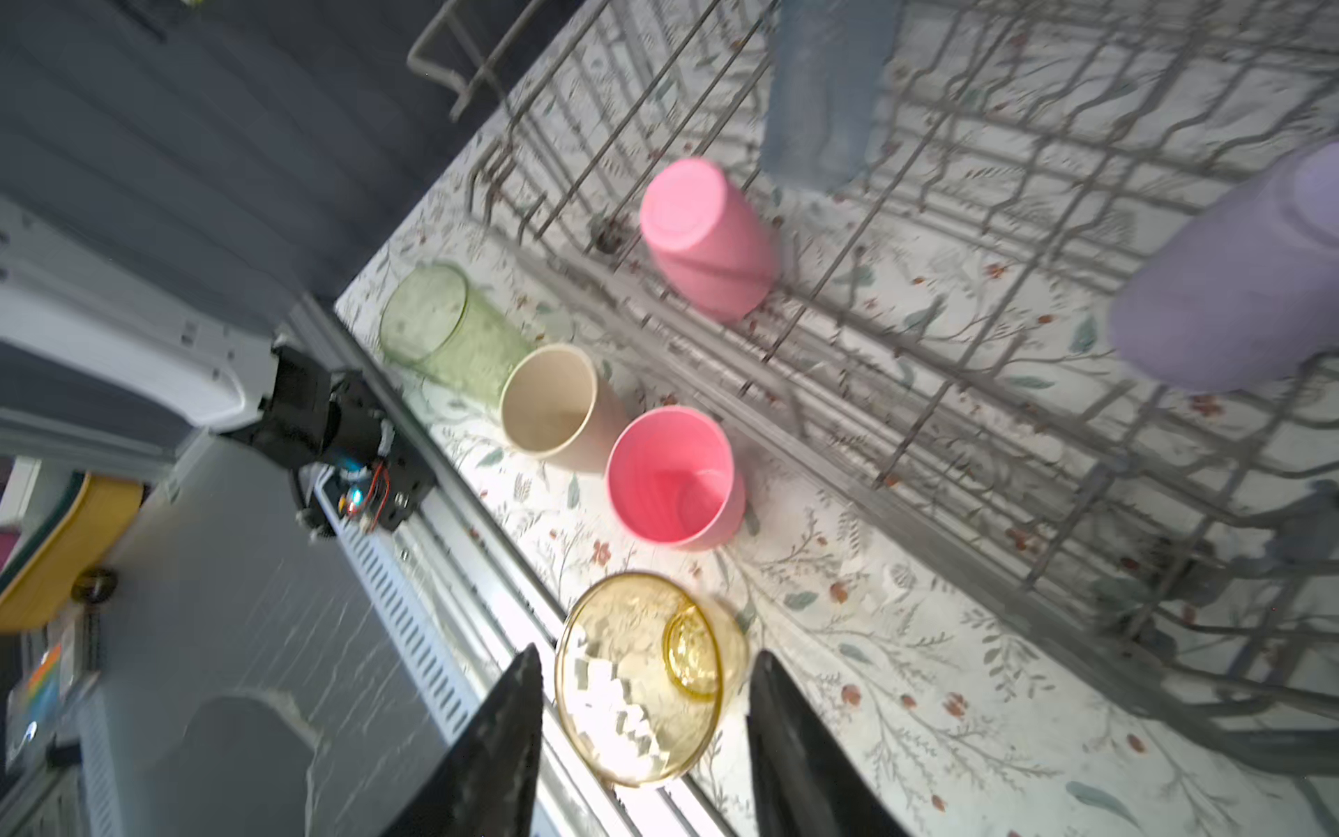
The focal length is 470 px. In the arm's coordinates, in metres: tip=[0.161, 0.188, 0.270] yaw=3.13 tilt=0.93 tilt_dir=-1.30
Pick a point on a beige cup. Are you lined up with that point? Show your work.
Beige cup: at (565, 416)
Going straight down, the gripper lands at: (780, 648)
Error right in the picture ~ -0.154 m
Error up in the picture ~ 0.160 m
Picture right, in the arm's axes = (cos(yaw), sin(yaw)) = (cos(3.13), sin(3.13)) = (-1.000, 0.012)
Picture up, in the arm's axes = (-sin(yaw), cos(yaw)) = (-0.012, -1.000)
Move = error right * picture right + error up * picture up = -0.154 * (-1.000, 0.012) + 0.160 * (-0.012, -1.000) = (0.152, -0.162) m
Goal = tip + move = (0.161, 0.188) + (0.152, -0.162) = (0.313, 0.026) m
Distance to move = sqrt(0.152**2 + (-0.162)**2) = 0.222 m
Lined up (within 0.02 m)? 0.222 >= 0.02, so no
